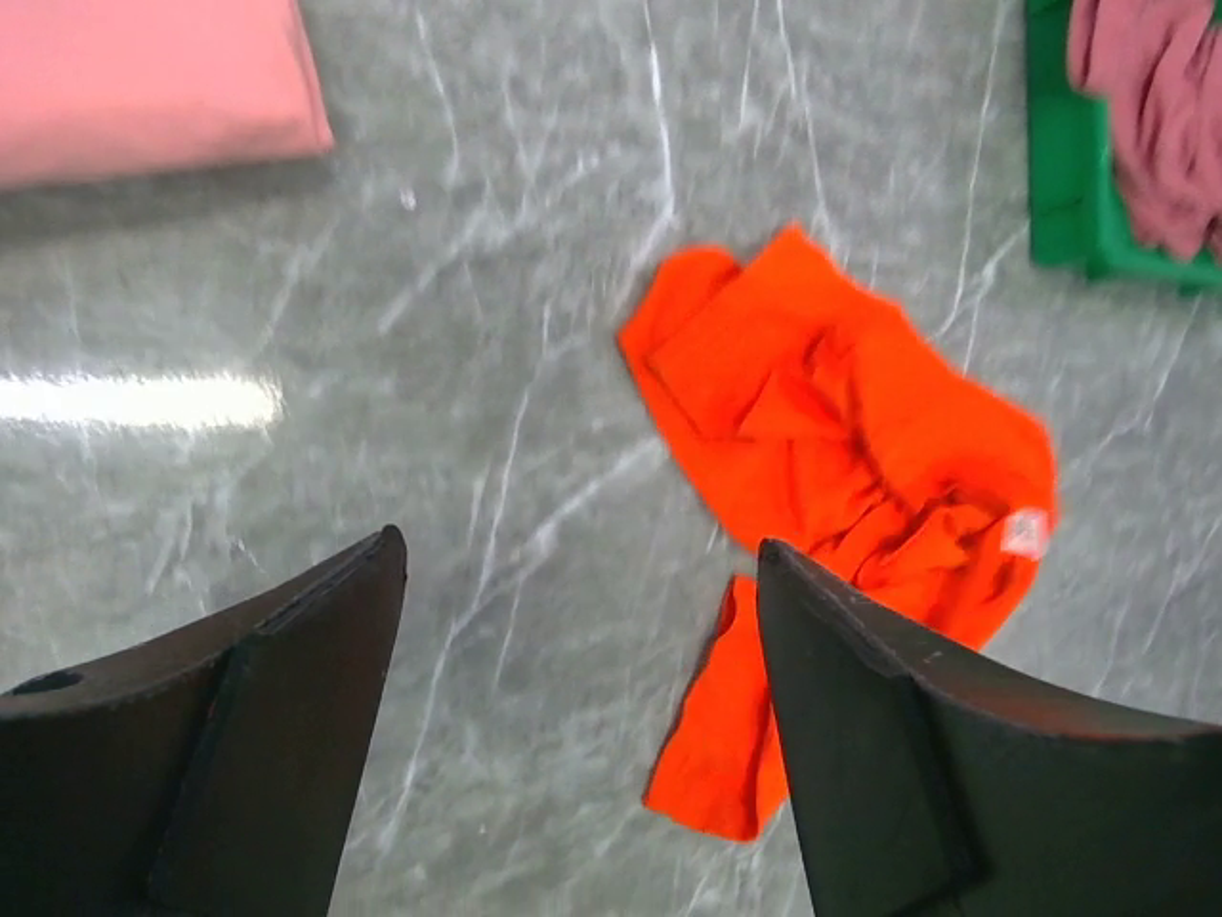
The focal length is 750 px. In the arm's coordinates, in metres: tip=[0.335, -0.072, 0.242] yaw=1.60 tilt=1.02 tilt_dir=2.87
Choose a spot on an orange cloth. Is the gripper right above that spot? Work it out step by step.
Orange cloth: pixel (825, 434)
Going straight down, the gripper lands at: (389, 528)
Gap right in the image ≈ 0.233 m
Gap up in the image ≈ 0.055 m
Image right, in the arm's axes = (cos(yaw), sin(yaw)) = (cos(1.60), sin(1.60)) = (-0.029, 1.000)
Image up, in the arm's axes = (-sin(yaw), cos(yaw)) = (-1.000, -0.029)
Move = gap right · image right + gap up · image up = 0.233 · (-0.029, 1.000) + 0.055 · (-1.000, -0.029) = (-0.062, 0.231) m
Goal = tip + move = (0.335, -0.072) + (-0.062, 0.231) = (0.273, 0.159) m
Length of the move = √((-0.062)² + 0.231²) = 0.239 m
Lined up (within 0.02 m)? 0.239 ≥ 0.02, so no
